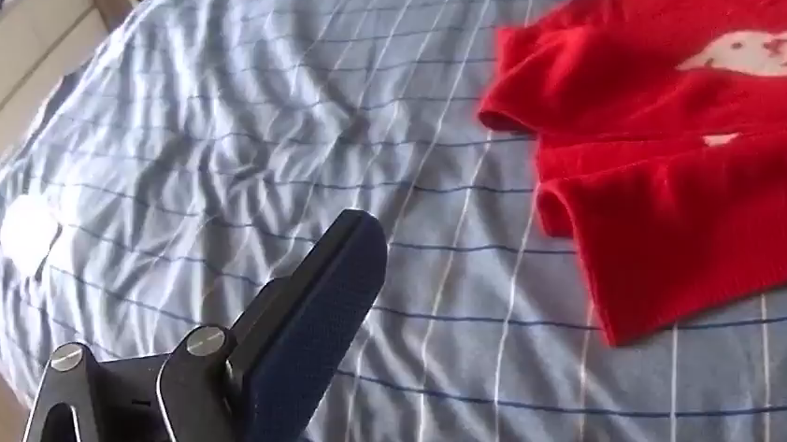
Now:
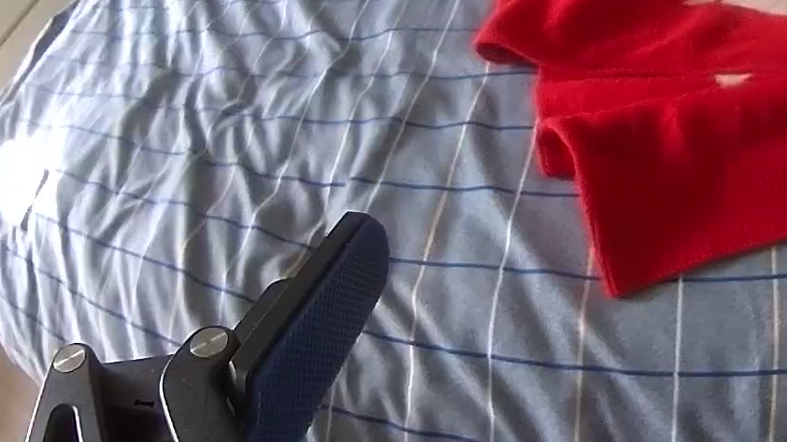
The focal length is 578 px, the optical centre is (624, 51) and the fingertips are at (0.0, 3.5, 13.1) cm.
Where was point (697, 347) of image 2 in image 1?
[692, 389]
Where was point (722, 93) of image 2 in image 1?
[710, 153]
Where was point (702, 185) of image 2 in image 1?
[694, 239]
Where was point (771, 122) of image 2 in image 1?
[758, 177]
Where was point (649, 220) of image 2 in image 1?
[644, 274]
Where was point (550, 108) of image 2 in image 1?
[550, 172]
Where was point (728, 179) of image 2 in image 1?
[718, 233]
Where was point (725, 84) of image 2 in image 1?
[714, 144]
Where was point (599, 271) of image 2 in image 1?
[598, 322]
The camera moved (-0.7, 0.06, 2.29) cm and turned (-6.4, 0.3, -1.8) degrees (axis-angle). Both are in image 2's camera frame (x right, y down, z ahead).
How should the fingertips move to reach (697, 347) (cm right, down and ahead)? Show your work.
In image 1: (692, 389)
Lens distortion: too large to triangulate
Depth by eye ≈ 25.5 cm
Right of the camera ≈ 3.6 cm
Down from the camera ≈ 14.5 cm
Offset = (right, down, depth) − fingertips = (3.6, 14.5, 25.5) − (0.0, 3.5, 13.1) = (3.6, 11.0, 12.4) cm
Between the fingers? no
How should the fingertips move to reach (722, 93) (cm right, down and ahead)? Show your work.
In image 1: (710, 153)
Lens distortion: small
Corrected for the turn = (710, 153) rotated by (6.4, -0.3, 1.8) degrees = (704, 90)
Shift in x = 704 − 722 = -18 px
Pixels from centre = 704 − 624 = 80 px
Depth = (focal length × move right − pixels from centre × move ahead) ÷ shift = (578 × (-0.7) − 80 × 2.29) ÷ (-18) = (-404.6 − 183.2) ÷ (-18) = -587.8 ÷ (-18) = 32.7 cm
Right of the camera = (x − centre x) × depth ÷ focal length = (722 − 624) × 32.7 ÷ 578 = 5.5 cm
Down from the camera = (y − centre y) × depth ÷ focal length = (93 − 51) × 32.7 ÷ 578 = 2.4 cm
Offset = (right, down, depth) − fingertips = (5.5, 2.4, 32.7) − (0.0, 3.5, 13.1) = (5.5, -1.1, 19.6) cm
Between the fingers? no
